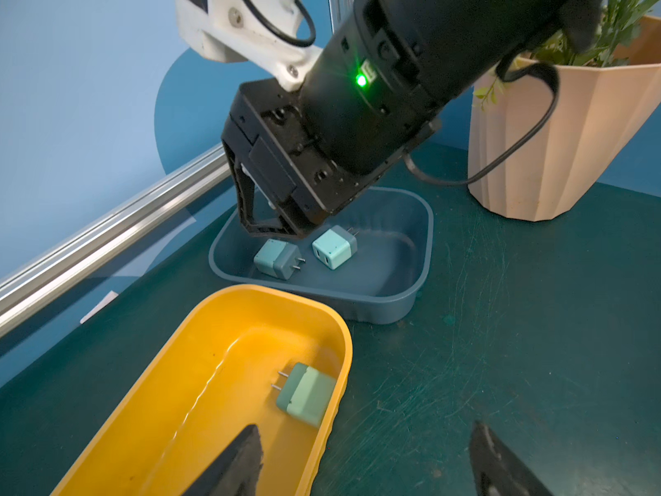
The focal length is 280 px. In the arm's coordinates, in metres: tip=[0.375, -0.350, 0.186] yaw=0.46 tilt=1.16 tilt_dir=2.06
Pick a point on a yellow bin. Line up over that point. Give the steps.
Yellow bin: pixel (203, 391)
Where the gripper would land: (380, 471)
Gap right in the image ≈ -0.166 m
Gap up in the image ≈ 0.059 m
Image right, in the arm's axes = (cos(yaw), sin(yaw)) = (cos(0.46), sin(0.46)) = (0.896, 0.444)
Image up, in the arm's axes = (-sin(yaw), cos(yaw)) = (-0.444, 0.896)
Move = gap right × image right + gap up × image up = -0.166 × (0.896, 0.444) + 0.059 × (-0.444, 0.896) = (-0.175, -0.021) m
Target = tip + move = (0.375, -0.350) + (-0.175, -0.021) = (0.200, -0.371) m
Length of the move = √((-0.175)² + (-0.021)²) = 0.176 m
Lined up to begin with (within 0.02 m)? 0.176 ≥ 0.02, so no
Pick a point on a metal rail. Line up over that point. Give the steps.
Metal rail: pixel (54, 280)
Where the gripper would land: (380, 471)
Gap right in the image ≈ -0.326 m
Gap up in the image ≈ 0.147 m
Image right, in the arm's axes = (cos(yaw), sin(yaw)) = (cos(0.46), sin(0.46)) = (0.896, 0.444)
Image up, in the arm's axes = (-sin(yaw), cos(yaw)) = (-0.444, 0.896)
Move = gap right × image right + gap up × image up = -0.326 × (0.896, 0.444) + 0.147 × (-0.444, 0.896) = (-0.357, -0.013) m
Target = tip + move = (0.375, -0.350) + (-0.357, -0.013) = (0.018, -0.363) m
Length of the move = √((-0.357)² + (-0.013)²) = 0.357 m
Lined up to begin with (within 0.02 m)? 0.357 ≥ 0.02, so no
